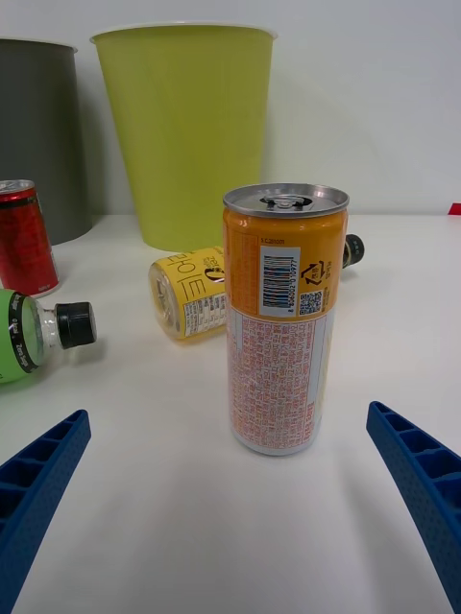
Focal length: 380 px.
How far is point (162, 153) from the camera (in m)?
0.405
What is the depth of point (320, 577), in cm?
15.3
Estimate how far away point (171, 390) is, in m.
0.252
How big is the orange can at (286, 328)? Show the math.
Actual span ≈ 13.8 cm
Edge pixels: (286, 183), (286, 454)
Span in the image = 454 − 183 = 271 px
